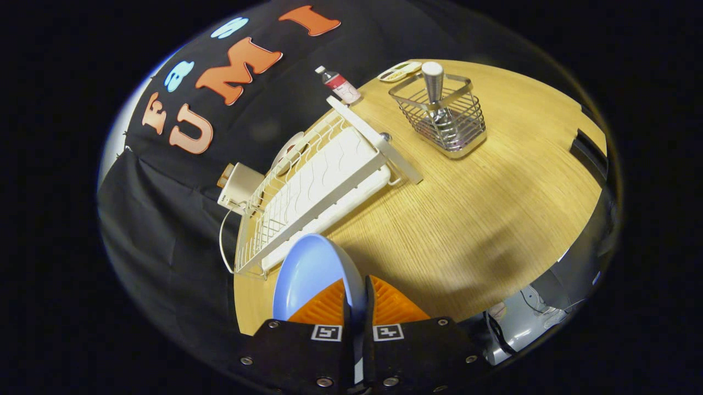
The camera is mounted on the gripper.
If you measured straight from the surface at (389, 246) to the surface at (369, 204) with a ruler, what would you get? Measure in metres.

0.081 m

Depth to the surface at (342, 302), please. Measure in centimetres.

10.3 cm

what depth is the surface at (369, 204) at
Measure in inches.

10.3 in

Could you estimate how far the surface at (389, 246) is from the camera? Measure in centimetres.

20.7 cm

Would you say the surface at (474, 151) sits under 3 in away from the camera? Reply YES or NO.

NO

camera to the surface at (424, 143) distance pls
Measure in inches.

10.2 in

